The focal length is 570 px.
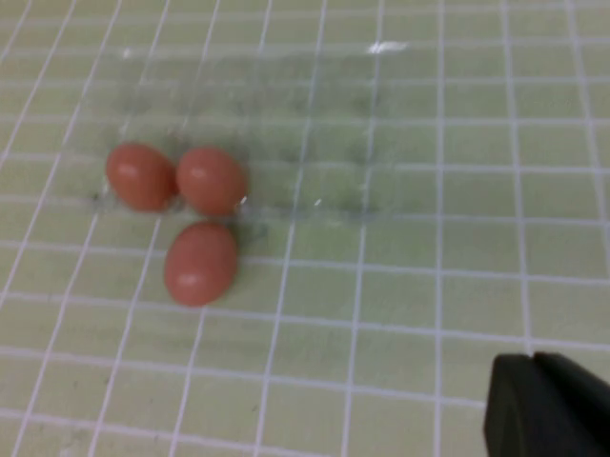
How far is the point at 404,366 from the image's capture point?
325 mm

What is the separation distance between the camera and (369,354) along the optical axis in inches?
13.03

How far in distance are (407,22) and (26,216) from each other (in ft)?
1.06

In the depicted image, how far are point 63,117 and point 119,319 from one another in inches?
7.74

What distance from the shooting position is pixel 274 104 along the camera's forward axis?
0.44 meters

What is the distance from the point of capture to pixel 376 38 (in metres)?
0.46

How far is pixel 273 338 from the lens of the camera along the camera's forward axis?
0.34 m

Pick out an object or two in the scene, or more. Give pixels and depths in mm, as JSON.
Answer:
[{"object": "tray", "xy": [324, 133], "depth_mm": 415}]

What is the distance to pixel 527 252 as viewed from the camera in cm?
34.8

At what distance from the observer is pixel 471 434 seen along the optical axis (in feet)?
0.99

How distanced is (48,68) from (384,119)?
0.30 meters

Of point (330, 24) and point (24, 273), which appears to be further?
point (330, 24)

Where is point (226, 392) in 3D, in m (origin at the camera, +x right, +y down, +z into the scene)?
(-0.041, 0.091, 0.332)

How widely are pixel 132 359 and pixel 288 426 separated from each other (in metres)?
0.10

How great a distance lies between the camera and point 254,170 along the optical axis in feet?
1.34

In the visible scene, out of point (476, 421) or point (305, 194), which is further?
point (305, 194)

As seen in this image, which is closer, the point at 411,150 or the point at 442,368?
the point at 442,368

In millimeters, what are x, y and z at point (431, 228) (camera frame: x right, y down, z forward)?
(85, -4, 365)
